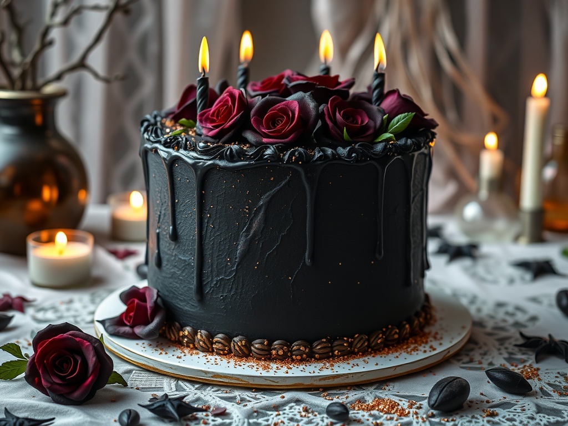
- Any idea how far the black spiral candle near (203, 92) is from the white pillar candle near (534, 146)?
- It's about 0.417 m.
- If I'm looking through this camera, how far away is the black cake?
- 0.727 m, roughly.
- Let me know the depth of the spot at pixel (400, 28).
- The depth is 1.155 m.
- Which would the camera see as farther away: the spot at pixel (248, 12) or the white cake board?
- The spot at pixel (248, 12), it's more distant.
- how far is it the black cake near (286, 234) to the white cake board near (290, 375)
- The distance is about 0.093 m.
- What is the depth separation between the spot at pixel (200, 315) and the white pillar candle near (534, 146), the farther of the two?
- 0.285 m more distance.
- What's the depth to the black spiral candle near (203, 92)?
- Depth: 0.753 m.
